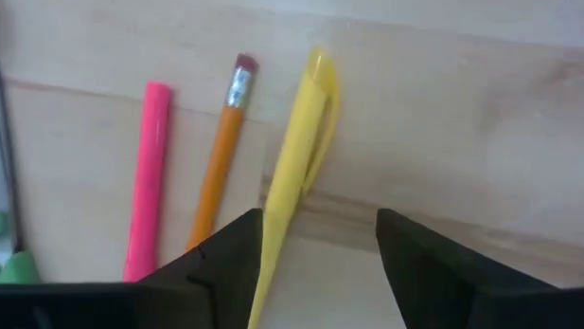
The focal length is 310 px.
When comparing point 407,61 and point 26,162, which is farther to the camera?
point 26,162

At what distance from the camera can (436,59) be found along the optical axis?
0.380 feet

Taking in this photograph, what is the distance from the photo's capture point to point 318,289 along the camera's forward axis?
0.131m

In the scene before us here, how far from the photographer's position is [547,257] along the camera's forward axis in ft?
0.381

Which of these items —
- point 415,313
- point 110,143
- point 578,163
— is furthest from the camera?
point 110,143

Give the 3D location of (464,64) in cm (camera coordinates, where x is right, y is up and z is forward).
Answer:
(6.4, 3.7, 11.5)

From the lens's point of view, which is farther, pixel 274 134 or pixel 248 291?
pixel 274 134

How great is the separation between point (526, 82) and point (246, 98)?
106mm

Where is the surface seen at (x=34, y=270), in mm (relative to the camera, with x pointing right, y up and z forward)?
(-126, -52, 148)

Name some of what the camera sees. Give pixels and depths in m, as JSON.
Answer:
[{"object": "orange pencil", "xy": [220, 147], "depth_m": 0.127}, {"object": "yellow pen", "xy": [295, 175], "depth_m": 0.123}]

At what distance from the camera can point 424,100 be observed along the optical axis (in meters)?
0.118

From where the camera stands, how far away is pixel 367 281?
0.127 metres

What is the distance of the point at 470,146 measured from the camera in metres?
0.117

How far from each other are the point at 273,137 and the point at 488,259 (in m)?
0.085

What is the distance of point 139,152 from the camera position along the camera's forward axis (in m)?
0.132

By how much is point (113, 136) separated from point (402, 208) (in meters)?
0.130

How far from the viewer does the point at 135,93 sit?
5.31 inches

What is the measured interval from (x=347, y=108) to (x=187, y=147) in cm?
7.0
